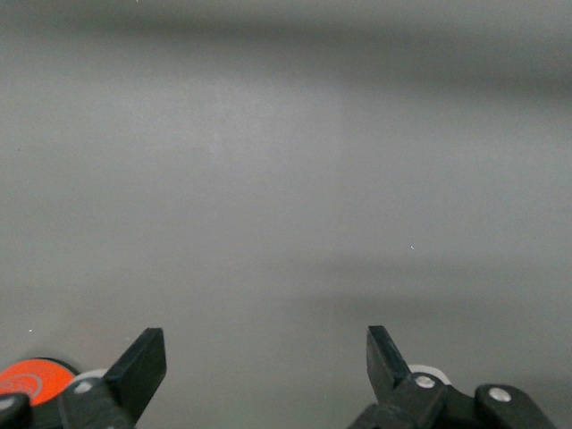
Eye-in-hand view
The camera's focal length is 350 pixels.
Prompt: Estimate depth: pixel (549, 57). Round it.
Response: 22 inches.

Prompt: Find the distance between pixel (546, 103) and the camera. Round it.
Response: Estimated at 23 inches.

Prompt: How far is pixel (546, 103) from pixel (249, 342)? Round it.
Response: ~26 inches

